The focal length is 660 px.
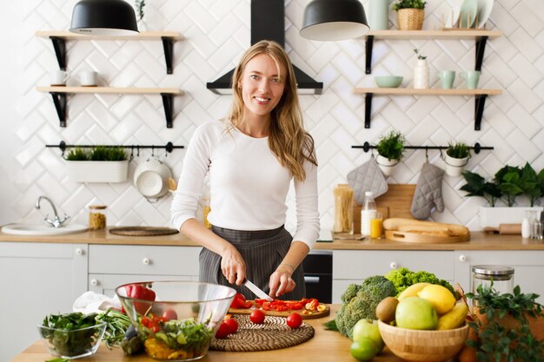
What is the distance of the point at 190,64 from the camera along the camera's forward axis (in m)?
4.10

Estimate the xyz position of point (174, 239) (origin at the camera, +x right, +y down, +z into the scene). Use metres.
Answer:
(-0.53, 0.32, 3.60)

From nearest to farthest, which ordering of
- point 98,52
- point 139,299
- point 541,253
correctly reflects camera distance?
point 139,299 → point 541,253 → point 98,52

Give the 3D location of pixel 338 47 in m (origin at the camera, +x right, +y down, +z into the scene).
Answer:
(0.41, -0.82, 4.05)

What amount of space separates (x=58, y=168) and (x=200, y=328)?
2987mm

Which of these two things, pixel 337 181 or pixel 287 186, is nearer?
pixel 287 186

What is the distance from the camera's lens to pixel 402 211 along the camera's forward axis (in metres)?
4.06

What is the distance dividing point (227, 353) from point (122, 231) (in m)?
2.38

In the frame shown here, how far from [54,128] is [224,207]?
220 cm

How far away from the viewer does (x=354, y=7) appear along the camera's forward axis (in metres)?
2.42

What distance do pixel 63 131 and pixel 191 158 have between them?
2094mm

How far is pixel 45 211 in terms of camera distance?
4203 millimetres

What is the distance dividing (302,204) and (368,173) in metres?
1.60

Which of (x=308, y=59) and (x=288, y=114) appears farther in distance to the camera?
(x=308, y=59)

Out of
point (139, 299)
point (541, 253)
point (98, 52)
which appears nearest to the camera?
point (139, 299)

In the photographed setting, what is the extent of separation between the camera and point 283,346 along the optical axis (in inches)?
64.2

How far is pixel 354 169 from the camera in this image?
13.2ft

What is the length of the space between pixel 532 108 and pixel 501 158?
0.36 meters

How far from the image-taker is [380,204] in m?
4.07

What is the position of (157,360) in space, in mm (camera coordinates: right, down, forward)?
(-262, 413, 1510)

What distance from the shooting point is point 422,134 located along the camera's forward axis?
160 inches

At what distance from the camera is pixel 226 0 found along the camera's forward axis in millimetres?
4082

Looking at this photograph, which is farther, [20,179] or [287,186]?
[20,179]
